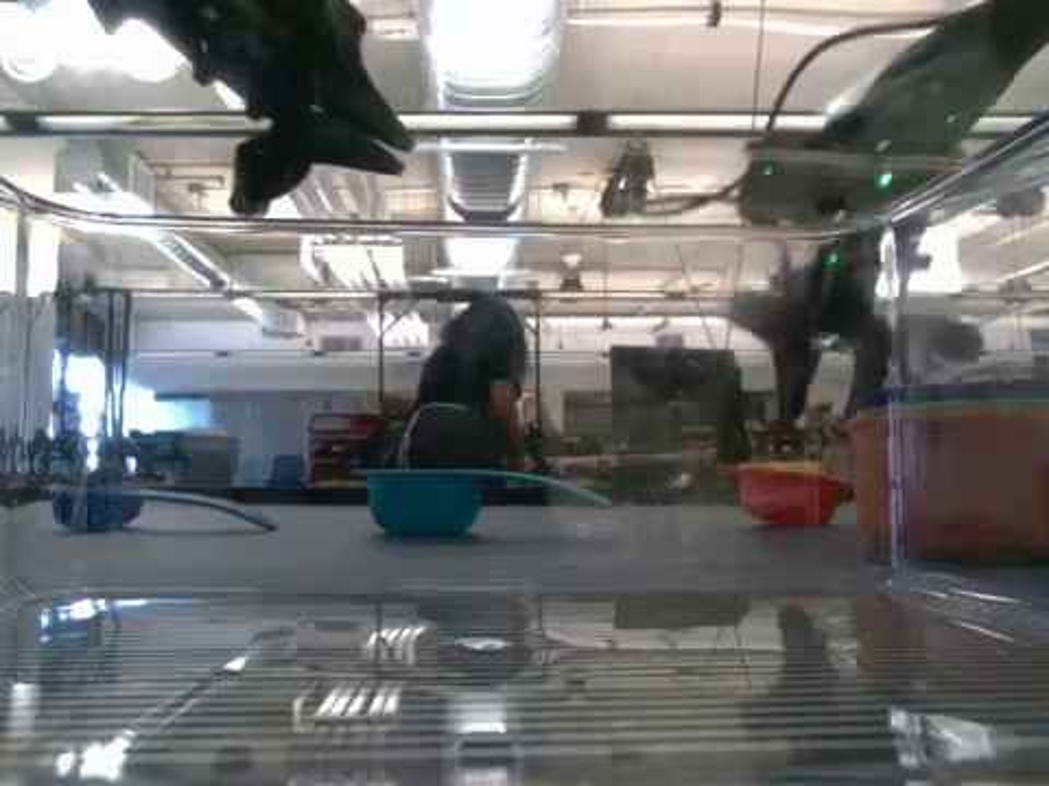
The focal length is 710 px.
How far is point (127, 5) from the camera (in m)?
0.46
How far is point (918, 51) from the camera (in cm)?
48.8
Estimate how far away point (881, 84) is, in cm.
49.9
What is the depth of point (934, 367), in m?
0.54
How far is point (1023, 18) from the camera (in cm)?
46.2
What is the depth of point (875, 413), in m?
0.57
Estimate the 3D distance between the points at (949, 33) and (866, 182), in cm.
10.3
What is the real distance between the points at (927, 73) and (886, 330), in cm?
18.3
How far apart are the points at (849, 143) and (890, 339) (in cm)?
15.4
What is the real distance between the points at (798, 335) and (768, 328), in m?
0.03
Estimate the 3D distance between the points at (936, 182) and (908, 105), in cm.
5.7
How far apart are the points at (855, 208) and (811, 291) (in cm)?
7.0
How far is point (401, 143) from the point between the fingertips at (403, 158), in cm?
1.5
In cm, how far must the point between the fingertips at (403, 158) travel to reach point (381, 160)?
1.5
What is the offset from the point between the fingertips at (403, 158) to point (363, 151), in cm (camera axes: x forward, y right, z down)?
0.2, -2.7, -0.5
